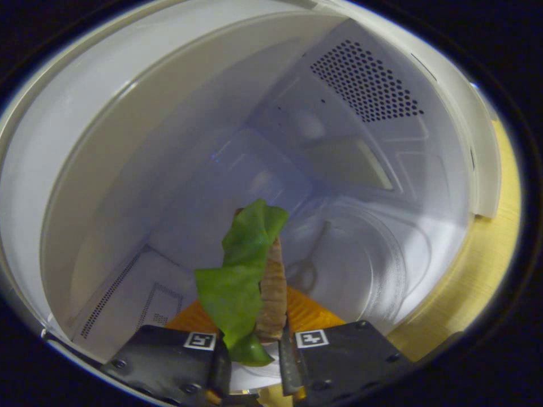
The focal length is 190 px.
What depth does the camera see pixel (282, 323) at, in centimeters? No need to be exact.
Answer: about 7 cm
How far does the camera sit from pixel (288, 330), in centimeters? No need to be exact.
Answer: about 7 cm
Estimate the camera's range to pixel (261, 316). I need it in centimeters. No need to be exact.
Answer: about 8 cm
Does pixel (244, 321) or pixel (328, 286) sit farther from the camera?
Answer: pixel (328, 286)
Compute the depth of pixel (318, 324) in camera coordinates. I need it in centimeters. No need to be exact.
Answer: about 7 cm
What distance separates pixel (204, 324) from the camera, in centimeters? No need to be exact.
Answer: about 7 cm
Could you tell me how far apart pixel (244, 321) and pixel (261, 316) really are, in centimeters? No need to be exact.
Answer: about 1 cm
